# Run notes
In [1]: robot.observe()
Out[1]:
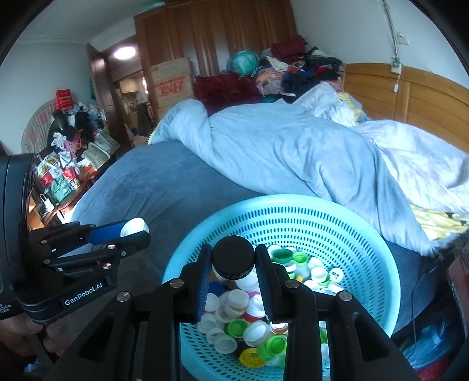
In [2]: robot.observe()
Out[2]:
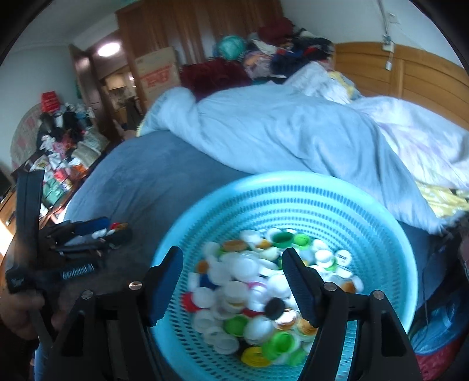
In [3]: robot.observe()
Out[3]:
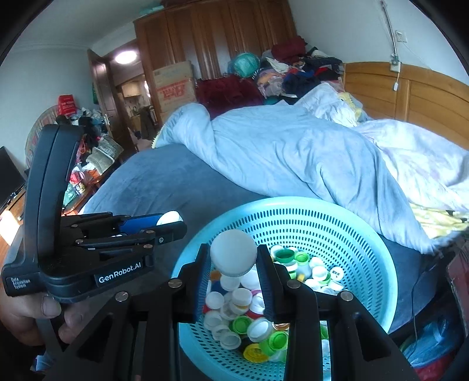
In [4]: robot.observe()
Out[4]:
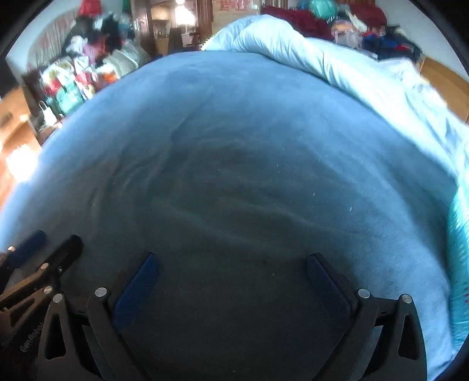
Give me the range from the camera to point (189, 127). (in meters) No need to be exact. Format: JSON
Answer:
{"value_m": 0.21}
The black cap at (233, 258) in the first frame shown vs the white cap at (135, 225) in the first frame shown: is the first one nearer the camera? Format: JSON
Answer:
{"value": true}
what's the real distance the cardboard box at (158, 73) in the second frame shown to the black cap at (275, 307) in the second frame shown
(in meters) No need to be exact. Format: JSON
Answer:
{"value_m": 1.90}
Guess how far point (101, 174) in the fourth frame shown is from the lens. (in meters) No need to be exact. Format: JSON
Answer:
{"value_m": 0.16}
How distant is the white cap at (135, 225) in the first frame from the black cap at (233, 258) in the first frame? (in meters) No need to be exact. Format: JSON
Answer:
{"value_m": 0.12}
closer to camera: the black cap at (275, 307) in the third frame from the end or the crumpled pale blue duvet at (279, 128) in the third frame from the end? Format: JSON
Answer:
{"value": "black cap"}
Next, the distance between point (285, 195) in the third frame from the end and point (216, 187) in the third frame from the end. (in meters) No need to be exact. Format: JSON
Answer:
{"value_m": 0.25}
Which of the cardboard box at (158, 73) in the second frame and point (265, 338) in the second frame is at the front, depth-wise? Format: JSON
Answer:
{"value": "point (265, 338) in the second frame"}
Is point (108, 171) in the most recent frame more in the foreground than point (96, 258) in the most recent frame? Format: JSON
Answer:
{"value": false}
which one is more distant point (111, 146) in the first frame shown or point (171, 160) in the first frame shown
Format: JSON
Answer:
{"value": "point (111, 146) in the first frame shown"}
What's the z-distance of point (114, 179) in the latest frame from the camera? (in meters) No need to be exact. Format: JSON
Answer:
{"value_m": 0.15}
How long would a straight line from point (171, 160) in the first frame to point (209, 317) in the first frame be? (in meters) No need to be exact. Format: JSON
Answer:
{"value_m": 0.86}
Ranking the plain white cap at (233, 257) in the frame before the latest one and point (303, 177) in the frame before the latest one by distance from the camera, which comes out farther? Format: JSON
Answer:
{"value": "point (303, 177) in the frame before the latest one"}
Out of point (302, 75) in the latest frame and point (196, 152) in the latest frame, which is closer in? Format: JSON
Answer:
{"value": "point (196, 152) in the latest frame"}
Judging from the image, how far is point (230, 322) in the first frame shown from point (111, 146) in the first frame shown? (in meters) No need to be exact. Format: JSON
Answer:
{"value_m": 2.17}
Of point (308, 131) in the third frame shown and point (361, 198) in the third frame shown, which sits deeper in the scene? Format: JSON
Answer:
{"value": "point (308, 131) in the third frame shown"}
